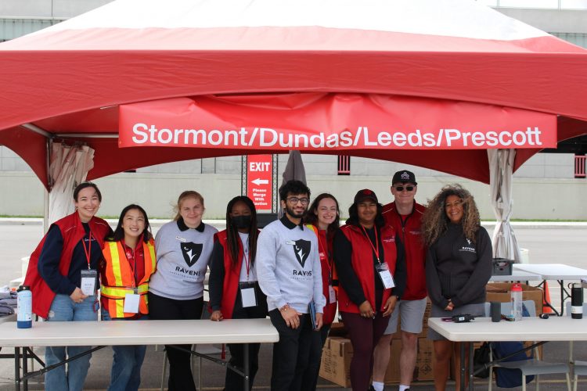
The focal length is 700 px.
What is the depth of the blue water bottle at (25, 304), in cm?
466.4
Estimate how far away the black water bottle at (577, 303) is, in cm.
525.8
